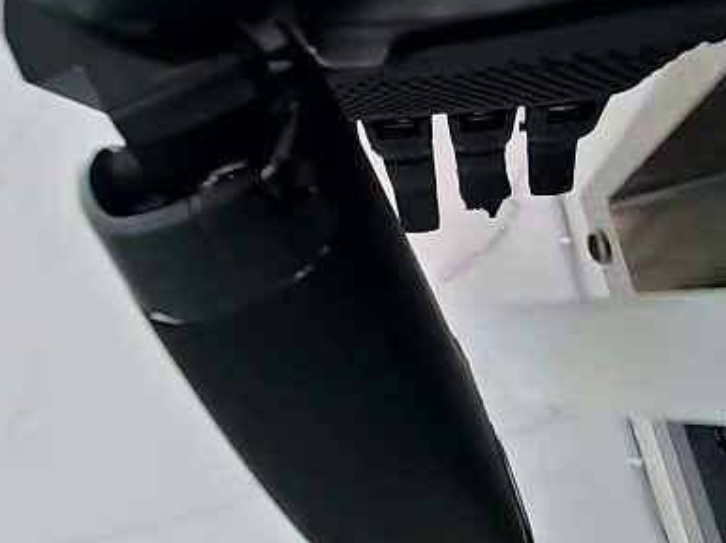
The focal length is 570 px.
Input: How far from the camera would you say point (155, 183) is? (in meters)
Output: 0.060m.
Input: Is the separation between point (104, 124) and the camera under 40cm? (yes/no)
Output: no
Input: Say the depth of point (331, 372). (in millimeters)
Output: 62mm.
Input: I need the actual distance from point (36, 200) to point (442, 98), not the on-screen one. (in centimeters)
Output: roughly 64.7cm
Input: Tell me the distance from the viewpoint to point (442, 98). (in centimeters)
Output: The camera is 8.3cm from point (442, 98).
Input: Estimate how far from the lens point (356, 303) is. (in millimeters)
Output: About 60mm.
